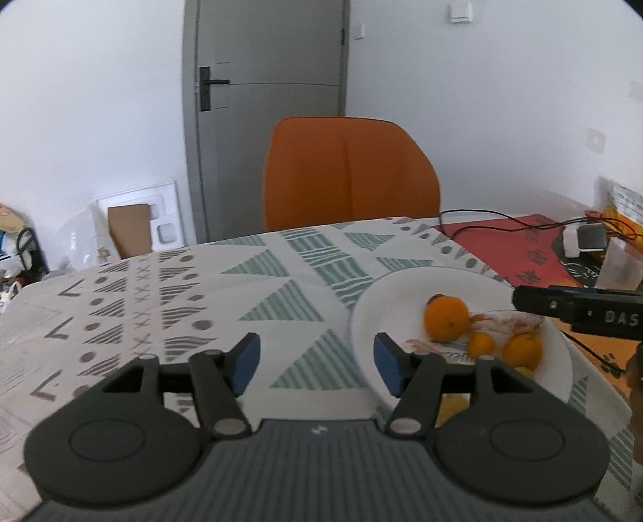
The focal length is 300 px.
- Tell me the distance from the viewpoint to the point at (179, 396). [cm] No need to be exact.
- Looks like 20 cm.
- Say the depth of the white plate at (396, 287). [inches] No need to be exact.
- Depth: 11 in.
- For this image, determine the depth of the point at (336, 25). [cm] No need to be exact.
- Depth: 125 cm.
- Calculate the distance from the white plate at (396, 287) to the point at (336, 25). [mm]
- It comes to 1675 mm.
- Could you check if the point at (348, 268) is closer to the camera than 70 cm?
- Yes
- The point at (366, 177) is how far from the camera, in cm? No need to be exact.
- Approximately 73 cm.
